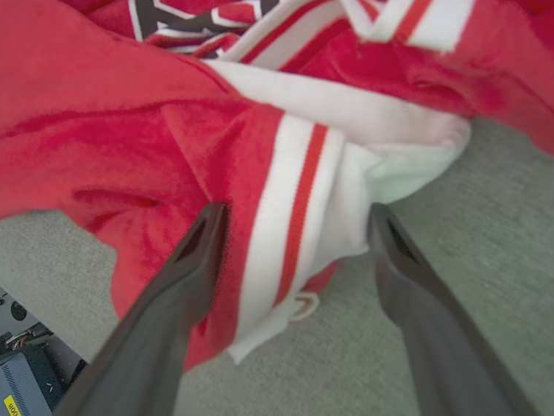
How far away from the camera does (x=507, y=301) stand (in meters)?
0.110

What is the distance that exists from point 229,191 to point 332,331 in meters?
0.065

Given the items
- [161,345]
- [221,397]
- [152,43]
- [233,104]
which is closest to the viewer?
[161,345]

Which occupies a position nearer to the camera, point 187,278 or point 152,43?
point 187,278

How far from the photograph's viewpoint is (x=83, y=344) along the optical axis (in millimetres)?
171

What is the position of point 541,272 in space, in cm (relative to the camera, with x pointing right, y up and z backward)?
(8.1, -2.0, -10.7)

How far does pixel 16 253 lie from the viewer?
175 millimetres

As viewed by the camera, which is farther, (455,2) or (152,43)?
(152,43)

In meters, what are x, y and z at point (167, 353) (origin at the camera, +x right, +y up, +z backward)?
(-0.021, -0.028, -0.070)

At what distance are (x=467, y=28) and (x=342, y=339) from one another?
10.3 centimetres

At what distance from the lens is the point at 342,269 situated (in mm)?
125

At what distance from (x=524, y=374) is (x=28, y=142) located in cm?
18.7

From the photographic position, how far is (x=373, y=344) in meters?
0.125

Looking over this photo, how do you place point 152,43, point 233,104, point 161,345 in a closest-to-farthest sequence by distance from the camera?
point 161,345 → point 233,104 → point 152,43

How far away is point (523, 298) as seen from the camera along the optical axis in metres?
0.109

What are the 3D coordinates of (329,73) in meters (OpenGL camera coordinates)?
(0.016, 0.040, -0.105)

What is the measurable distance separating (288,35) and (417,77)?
0.039 metres

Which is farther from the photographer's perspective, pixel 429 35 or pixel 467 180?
pixel 467 180

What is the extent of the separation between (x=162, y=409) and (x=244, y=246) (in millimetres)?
39

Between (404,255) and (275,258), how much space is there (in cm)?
3.2

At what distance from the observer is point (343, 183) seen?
0.092 meters

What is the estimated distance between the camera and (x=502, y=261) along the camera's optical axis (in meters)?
0.110

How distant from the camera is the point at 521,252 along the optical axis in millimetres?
108
